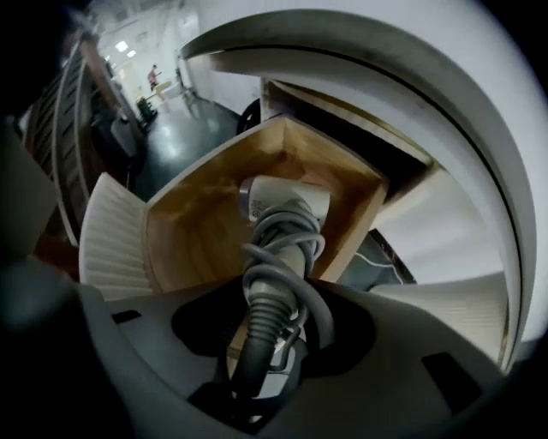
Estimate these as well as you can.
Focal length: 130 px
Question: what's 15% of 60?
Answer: 15% of 60 is 9.

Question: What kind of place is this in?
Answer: It's an indoor room with a smooth dark floor and white walls.

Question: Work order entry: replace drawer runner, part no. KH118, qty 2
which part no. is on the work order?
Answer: Part no. KH118

Question: depth of the open wooden drawer @ x=189, y=215
In mm, please. Format: JSON
Answer: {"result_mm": 208}

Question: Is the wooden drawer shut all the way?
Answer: No, the drawer is pulled open.

Question: The surface at x=345, y=159 or the surface at x=222, y=201: which one is farther away from the camera? Format: JSON
Answer: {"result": "surface at x=222, y=201"}

Question: Could you check which is nearer to the camera, the surface at x=259, y=135 or the surface at x=288, y=306? Format: JSON
Answer: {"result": "surface at x=288, y=306"}

Question: The surface at x=172, y=205: more than 240 mm from the lens or not? Format: JSON
Answer: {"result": false}

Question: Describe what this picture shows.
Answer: A wide-angle gripper view of a hair dryer with its grey cord wrapped around it, over an open wooden drawer in a white cabinet, with a room stretching out behind.

